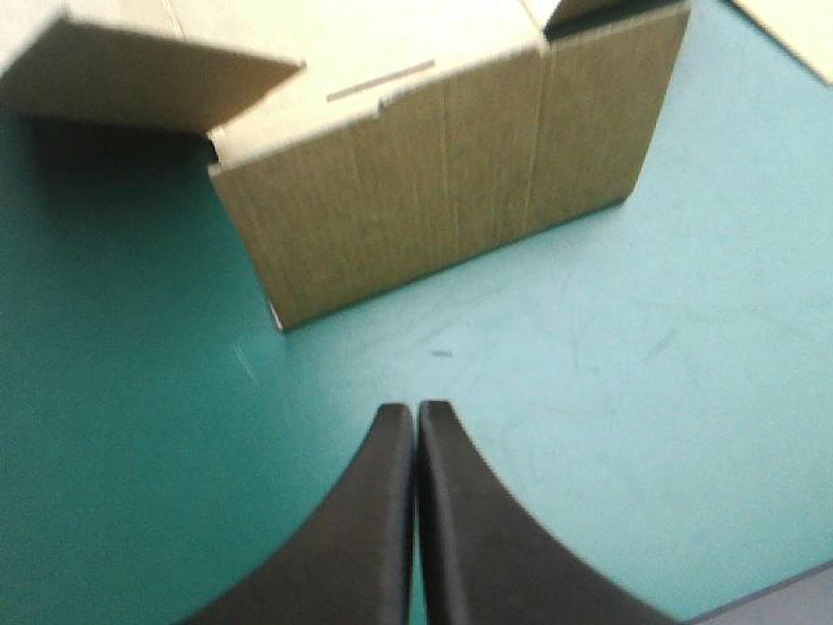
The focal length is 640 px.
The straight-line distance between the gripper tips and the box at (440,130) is 12.7 centimeters.
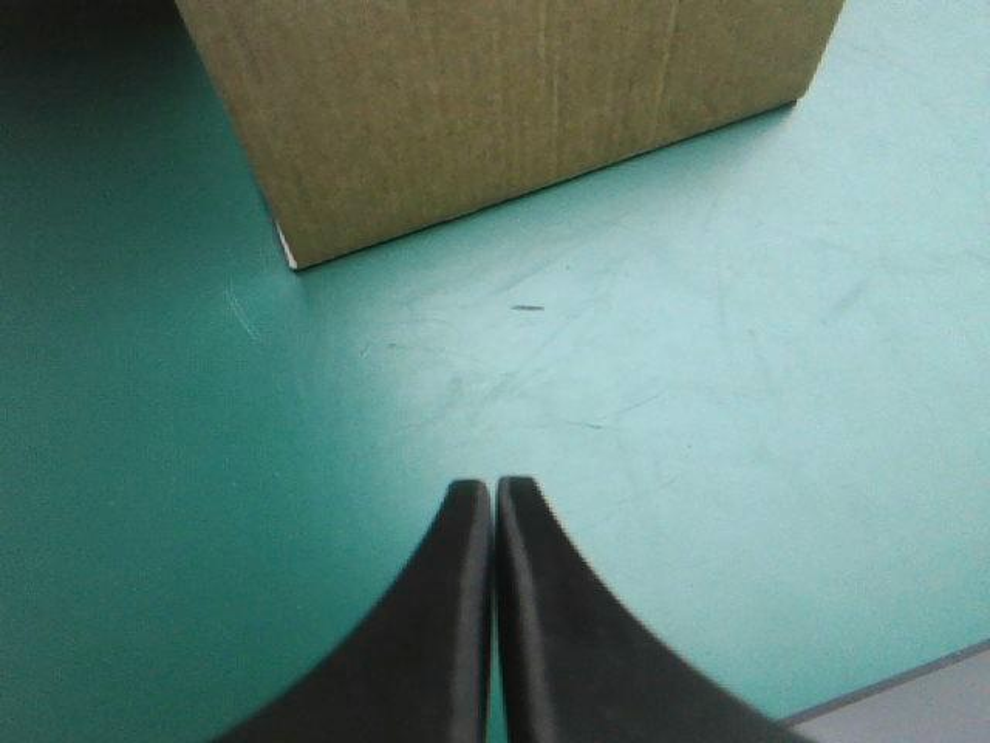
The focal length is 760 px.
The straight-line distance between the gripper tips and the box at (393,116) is 11.0 centimeters.
